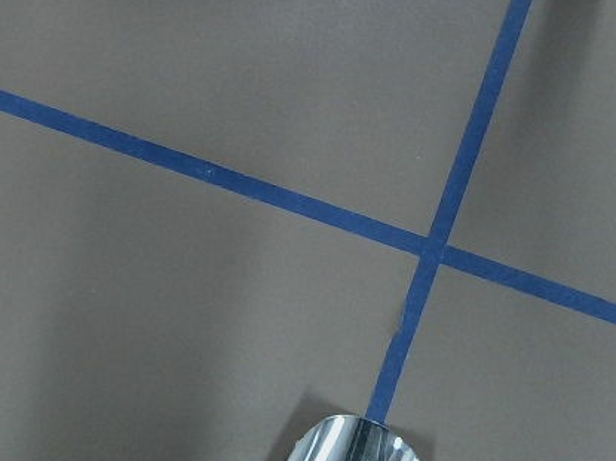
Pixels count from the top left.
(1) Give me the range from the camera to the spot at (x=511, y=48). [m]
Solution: The camera is 0.343 meters from the spot at (x=511, y=48).
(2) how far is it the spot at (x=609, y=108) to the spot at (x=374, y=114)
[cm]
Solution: Roughly 11.7 centimeters in a straight line.
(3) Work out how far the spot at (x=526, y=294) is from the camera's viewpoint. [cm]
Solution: The spot at (x=526, y=294) sits about 34.7 centimeters away.
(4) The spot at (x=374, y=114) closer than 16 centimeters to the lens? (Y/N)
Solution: N
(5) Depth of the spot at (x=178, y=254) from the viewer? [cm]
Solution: Somewhere near 33.9 centimeters.
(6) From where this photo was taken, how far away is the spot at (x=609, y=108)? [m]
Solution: It's roughly 0.346 meters from the lens.
